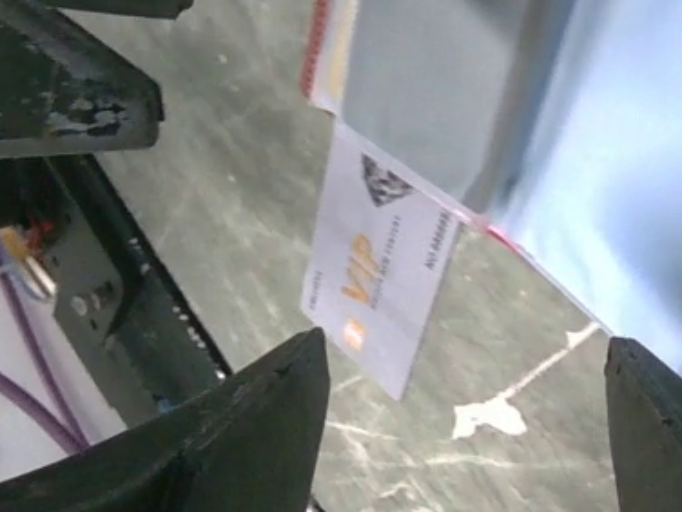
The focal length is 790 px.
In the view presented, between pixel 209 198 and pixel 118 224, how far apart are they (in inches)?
3.32

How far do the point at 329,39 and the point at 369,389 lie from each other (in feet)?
0.403

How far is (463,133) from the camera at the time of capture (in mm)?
191

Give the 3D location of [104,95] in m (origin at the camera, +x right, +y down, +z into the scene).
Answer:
(-0.040, -0.028, 0.148)

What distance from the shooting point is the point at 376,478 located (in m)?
0.296

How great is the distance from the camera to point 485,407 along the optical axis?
9.31 inches

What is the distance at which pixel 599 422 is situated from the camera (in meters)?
0.203

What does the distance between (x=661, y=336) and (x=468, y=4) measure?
0.087 meters

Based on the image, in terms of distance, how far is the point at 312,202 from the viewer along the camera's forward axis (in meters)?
0.270

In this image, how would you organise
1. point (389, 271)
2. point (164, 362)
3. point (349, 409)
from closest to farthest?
point (389, 271) → point (349, 409) → point (164, 362)

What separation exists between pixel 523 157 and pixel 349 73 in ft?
0.192

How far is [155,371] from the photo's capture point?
0.410m

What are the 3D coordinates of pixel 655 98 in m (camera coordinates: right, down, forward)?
(0.063, -0.032, 0.151)

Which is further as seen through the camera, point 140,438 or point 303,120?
point 303,120

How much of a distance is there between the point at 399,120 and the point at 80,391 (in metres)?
0.354

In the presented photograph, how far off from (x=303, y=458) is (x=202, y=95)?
0.637 feet

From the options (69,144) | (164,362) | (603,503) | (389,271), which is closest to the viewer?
(69,144)

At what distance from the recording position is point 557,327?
20.5 cm

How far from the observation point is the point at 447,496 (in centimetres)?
26.6

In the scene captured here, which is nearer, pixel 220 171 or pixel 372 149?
pixel 372 149

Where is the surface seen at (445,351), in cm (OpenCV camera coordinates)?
(3.3, 2.9, 24.2)

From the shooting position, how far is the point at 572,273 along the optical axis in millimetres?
181
